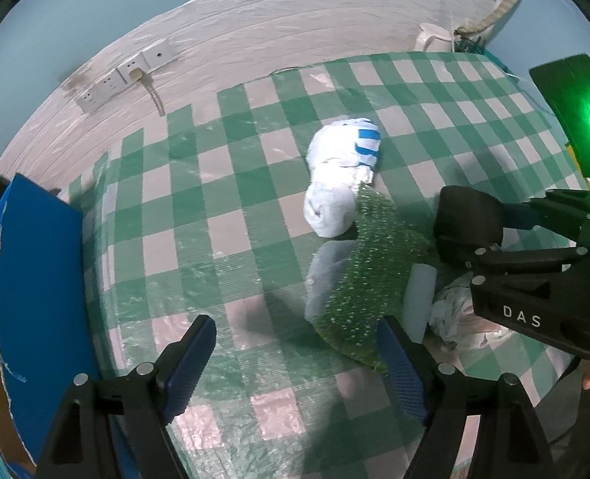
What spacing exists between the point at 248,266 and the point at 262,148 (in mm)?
107

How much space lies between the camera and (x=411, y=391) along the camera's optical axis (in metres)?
0.066

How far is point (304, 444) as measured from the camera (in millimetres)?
127

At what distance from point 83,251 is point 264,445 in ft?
0.864

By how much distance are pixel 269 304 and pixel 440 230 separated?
13.2cm

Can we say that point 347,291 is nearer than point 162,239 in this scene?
Yes

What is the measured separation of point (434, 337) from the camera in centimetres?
14.9

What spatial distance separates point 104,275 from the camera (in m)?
0.175

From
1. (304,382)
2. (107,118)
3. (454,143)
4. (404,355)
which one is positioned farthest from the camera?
(107,118)

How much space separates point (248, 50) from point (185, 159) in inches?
24.87

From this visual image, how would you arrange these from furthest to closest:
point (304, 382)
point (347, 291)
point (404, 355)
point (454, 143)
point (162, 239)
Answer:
point (454, 143), point (162, 239), point (304, 382), point (347, 291), point (404, 355)

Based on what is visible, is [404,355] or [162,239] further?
[162,239]

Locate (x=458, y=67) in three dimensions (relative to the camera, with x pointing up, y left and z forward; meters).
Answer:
(0.246, -0.228, 0.229)

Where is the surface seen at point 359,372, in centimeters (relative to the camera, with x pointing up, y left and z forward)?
(-9.0, -4.4, 14.8)

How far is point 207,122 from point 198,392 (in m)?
0.239

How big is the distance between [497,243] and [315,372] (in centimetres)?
15.2

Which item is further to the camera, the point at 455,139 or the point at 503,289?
the point at 455,139

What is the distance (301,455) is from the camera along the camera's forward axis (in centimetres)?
12.3

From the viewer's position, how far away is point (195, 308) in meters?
0.167

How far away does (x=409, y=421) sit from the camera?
0.124m

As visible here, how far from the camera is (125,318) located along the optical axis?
15.6 cm

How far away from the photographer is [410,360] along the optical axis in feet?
0.237

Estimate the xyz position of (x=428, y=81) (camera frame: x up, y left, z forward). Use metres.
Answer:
(0.197, -0.163, 0.229)
